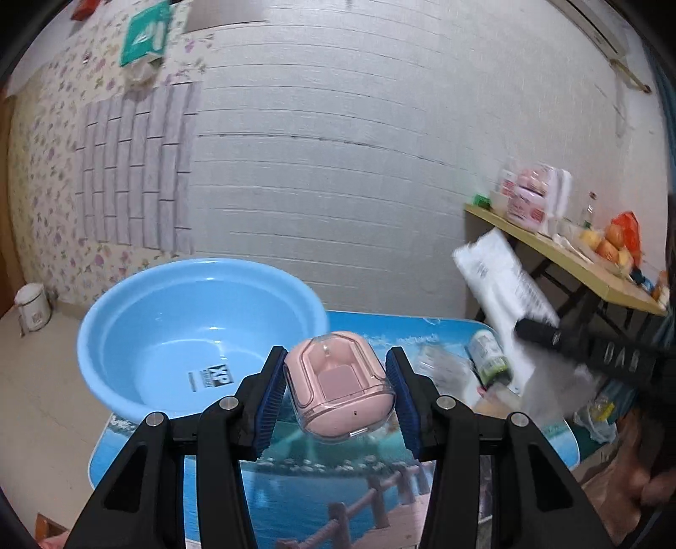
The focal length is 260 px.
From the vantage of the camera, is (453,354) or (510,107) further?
(510,107)

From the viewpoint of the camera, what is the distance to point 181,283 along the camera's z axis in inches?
12.05

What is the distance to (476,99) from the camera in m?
0.590

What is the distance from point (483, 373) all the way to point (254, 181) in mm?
749

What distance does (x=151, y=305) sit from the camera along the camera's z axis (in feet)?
0.885

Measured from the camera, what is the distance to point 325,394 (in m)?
0.092

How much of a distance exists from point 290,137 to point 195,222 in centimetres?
41.4

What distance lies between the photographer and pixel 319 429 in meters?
0.088

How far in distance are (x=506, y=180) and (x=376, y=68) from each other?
0.545 m

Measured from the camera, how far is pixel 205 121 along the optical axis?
0.600 meters

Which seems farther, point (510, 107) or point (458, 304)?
point (458, 304)

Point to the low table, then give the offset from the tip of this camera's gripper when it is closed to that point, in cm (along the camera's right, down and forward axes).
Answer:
(295, 477), offset (-3.6, 13.3, 5.0)

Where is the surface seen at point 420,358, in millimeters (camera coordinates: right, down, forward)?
(113, 98, 331)

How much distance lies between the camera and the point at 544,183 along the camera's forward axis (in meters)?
0.459

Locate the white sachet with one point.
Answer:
(502, 275)

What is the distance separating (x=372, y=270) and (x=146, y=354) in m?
0.730

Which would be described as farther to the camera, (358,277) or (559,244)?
(358,277)

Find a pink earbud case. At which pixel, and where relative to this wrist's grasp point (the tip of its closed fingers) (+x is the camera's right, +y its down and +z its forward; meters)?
(338, 390), offset (0.001, 0.005, -0.037)

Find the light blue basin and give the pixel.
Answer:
[140, 333]

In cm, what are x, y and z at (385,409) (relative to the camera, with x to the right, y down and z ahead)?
(1.9, 4.9, 9.4)

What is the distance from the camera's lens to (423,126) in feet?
2.126
